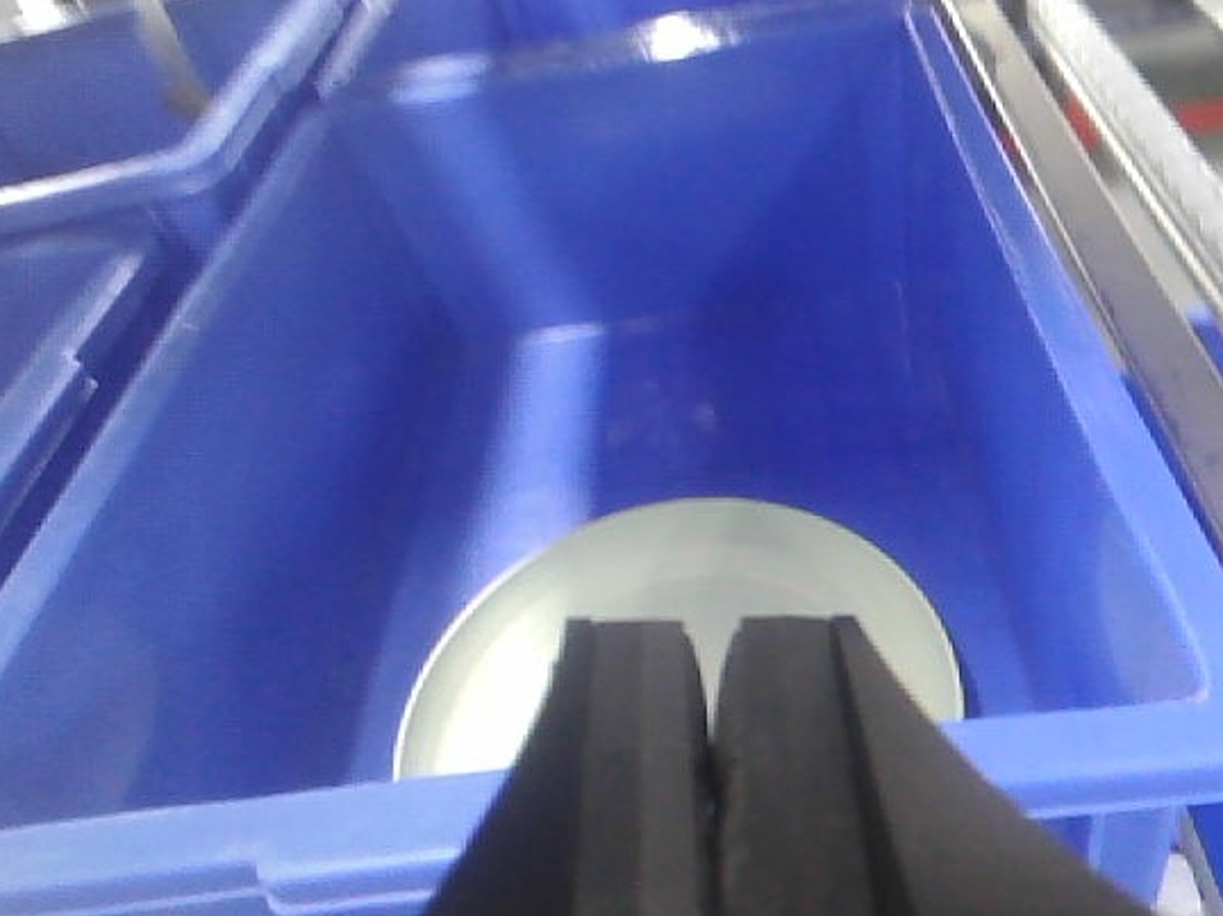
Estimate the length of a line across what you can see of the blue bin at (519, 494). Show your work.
Physical size: about 34.9 cm
Edges: (34, 542), (1145, 433)
Apparent size = sqrt((1145 - 34)^2 + (542 - 433)^2) = 1116 px
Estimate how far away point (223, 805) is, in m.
0.27
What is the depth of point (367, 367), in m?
0.60
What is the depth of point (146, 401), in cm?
42.7
